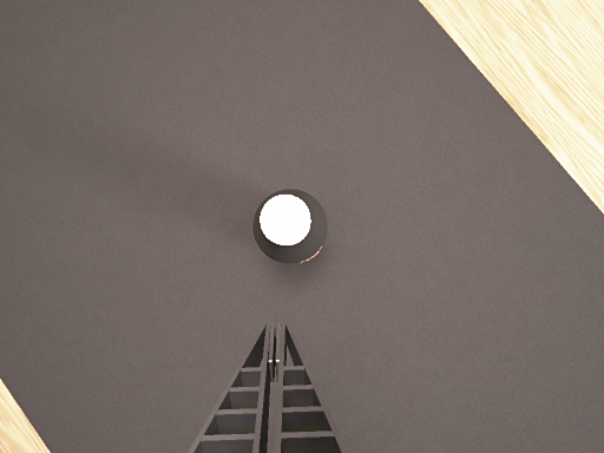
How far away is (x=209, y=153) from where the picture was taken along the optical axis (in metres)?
0.40

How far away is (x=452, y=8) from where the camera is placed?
1.12 m

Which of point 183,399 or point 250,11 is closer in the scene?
point 183,399

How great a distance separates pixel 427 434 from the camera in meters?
0.38

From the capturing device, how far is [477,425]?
0.37 meters

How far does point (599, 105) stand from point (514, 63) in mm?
253

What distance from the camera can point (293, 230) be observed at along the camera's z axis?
0.24m

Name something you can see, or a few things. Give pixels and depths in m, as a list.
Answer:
- bottle (290, 227): 0.238 m

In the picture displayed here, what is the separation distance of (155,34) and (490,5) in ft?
3.48

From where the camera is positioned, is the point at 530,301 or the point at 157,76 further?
the point at 157,76

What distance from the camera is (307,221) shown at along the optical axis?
238 mm

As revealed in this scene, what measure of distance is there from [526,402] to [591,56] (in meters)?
1.12

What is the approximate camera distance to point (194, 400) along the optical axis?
385 mm

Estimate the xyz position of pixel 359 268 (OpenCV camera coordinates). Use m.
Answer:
(0.056, 0.041, 0.390)

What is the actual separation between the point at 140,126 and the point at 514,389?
17.51 inches

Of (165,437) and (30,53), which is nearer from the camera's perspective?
(165,437)

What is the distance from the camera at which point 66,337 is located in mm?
393

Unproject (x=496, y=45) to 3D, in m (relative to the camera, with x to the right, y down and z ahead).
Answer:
(0.536, -0.500, 1.107)
